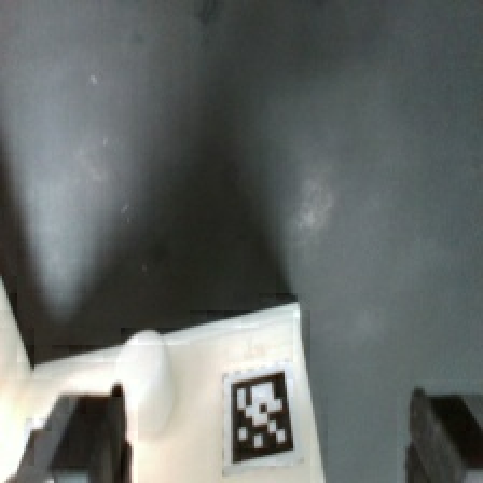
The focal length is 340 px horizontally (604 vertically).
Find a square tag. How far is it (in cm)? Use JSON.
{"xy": [259, 428], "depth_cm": 11.5}
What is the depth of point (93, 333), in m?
0.14
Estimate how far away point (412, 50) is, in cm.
11.6
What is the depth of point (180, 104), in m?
0.12
